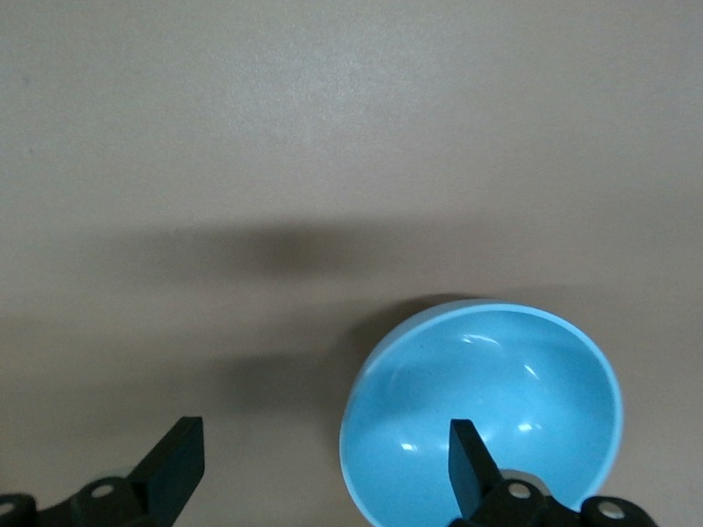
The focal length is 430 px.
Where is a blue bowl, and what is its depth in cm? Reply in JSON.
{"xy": [511, 368], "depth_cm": 23.0}
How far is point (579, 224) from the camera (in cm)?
22.6
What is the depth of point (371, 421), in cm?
22.2
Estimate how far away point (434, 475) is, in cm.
24.0
